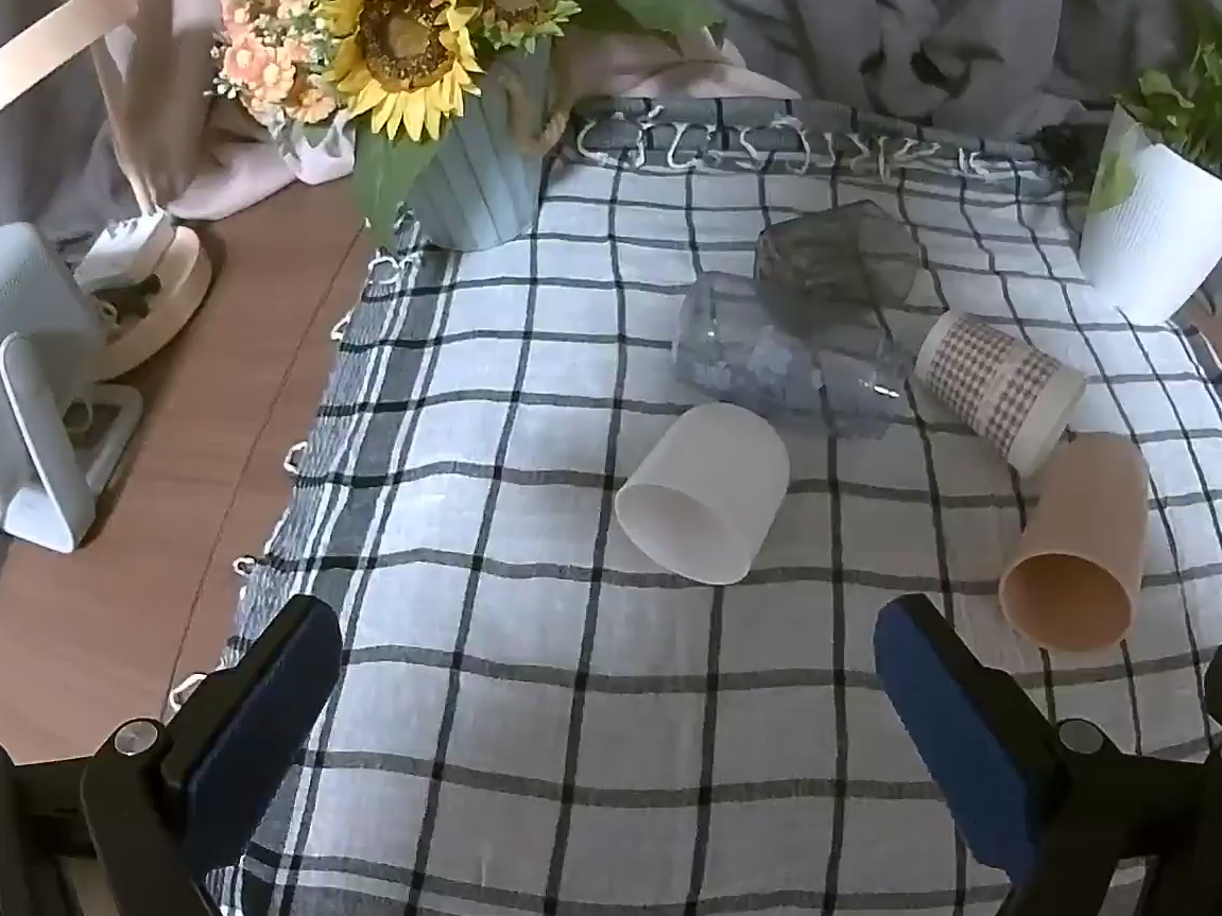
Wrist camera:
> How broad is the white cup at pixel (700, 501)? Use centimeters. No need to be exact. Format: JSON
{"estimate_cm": 6}
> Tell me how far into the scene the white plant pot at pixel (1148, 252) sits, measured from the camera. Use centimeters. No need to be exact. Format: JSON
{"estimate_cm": 36}
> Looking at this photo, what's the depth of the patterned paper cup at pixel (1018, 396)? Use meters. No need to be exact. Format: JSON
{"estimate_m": 0.30}
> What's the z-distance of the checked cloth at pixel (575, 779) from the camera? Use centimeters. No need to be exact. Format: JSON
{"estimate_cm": 25}
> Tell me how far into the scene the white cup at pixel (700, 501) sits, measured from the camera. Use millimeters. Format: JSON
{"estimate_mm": 263}
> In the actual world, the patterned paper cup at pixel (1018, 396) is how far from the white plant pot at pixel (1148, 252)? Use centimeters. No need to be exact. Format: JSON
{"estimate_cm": 24}
